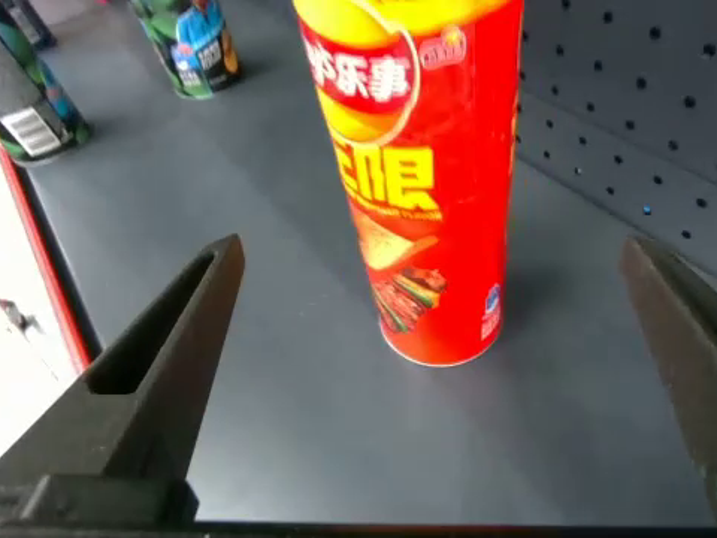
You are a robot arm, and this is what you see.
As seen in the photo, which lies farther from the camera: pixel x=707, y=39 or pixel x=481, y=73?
Pixel x=707, y=39.
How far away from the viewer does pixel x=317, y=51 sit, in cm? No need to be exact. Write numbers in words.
Fourteen centimetres.
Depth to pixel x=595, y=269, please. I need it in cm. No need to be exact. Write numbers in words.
Twenty-eight centimetres.
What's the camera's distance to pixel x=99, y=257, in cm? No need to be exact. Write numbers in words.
Thirty-five centimetres.
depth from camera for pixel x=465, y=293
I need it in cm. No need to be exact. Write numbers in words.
Twenty-one centimetres.
